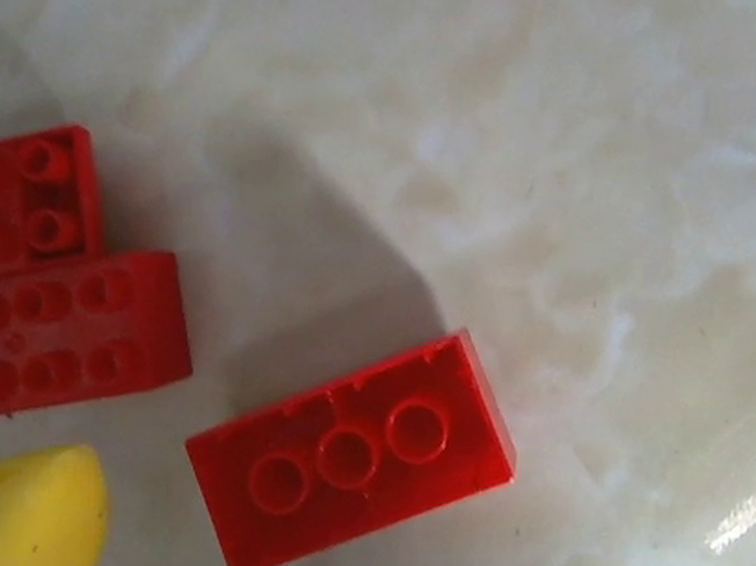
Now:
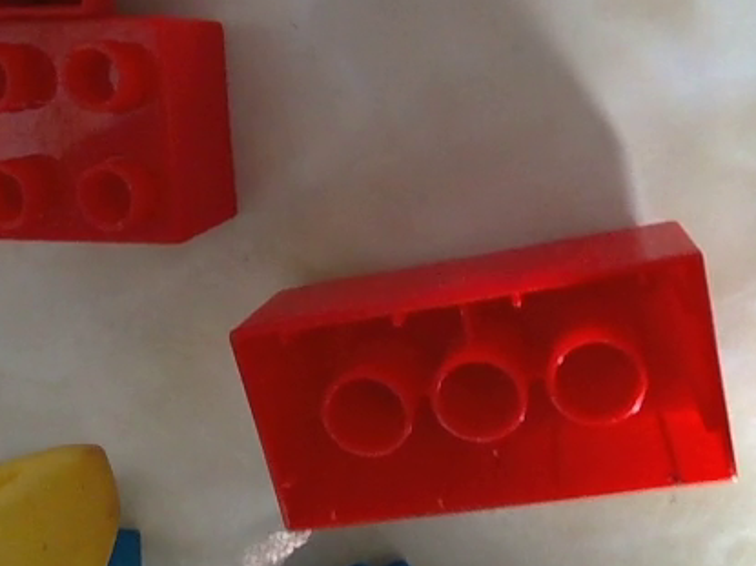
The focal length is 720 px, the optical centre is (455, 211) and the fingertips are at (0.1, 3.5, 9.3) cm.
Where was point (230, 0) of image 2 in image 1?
[178, 237]
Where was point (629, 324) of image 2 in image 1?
[432, 390]
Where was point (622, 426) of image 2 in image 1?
[438, 460]
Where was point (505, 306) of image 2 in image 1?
[352, 390]
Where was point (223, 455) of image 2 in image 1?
[194, 563]
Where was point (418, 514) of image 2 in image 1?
[320, 549]
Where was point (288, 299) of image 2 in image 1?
[226, 420]
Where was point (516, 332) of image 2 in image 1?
[365, 409]
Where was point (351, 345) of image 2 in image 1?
[263, 437]
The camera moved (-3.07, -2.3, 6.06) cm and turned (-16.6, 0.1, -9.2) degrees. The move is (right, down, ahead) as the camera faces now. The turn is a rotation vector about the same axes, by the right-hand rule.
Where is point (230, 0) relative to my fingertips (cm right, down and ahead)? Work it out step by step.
In image 1: (178, 237)
Lens distortion: small
Without the rotation = (178, 237) rotated by (16.6, -0.1, 9.2) degrees = (182, -22)
Shift in x = 182 - 230 = -48 px
Pixels from centre = 182 - 455 = -273 px
Depth = (focal length * move right - pixels from centre * move ahead) / shift = (720 * (-3.07) - (-273) * 6.06) / (-48) = (-2210.4 - (-1654.38)) / (-48) = -556.02 / (-48) = 11.6 cm
Right of the camera = (x - centre x) * depth / focal length = (230 - 455) * 11.6 / 720 = -3.6 cm
Down from the camera = (y - centre y) * depth / focal length = (0 - 211) * 11.6 / 720 = -3.4 cm
From the fingertips = (right, down, depth) - fingertips = (-3.6, -3.4, 11.6) - (0.1, 3.5, 9.3) = (-3.7, -6.9, 2.3) cm
Between the fingers? no
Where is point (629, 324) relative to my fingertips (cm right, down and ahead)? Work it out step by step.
In image 1: (432, 390)
Lens distortion: small
Without the rotation = (432, 390) rotated by (16.6, -0.1, 9.2) degrees = (420, 173)
Shift in x = 420 - 629 = -209 px
Pixels from centre = 420 - 455 = -35 px
Depth = (focal length * move right - pixels from centre * move ahead) / shift = (720 * (-3.07) - (-35) * 6.06) / (-209) = (-2210.4 - (-212.1)) / (-209) = -1998.3 / (-209) = 9.6 cm
Right of the camera = (x - centre x) * depth / focal length = (629 - 455) * 9.6 / 720 = 2.3 cm
Down from the camera = (y - centre y) * depth / focal length = (324 - 211) * 9.6 / 720 = 1.5 cm
From the fingertips = (right, down, depth) - fingertips = (2.3, 1.5, 9.6) - (0.1, 3.5, 9.3) = (2.2, -2.0, 0.3) cm
Between the fingers? maybe
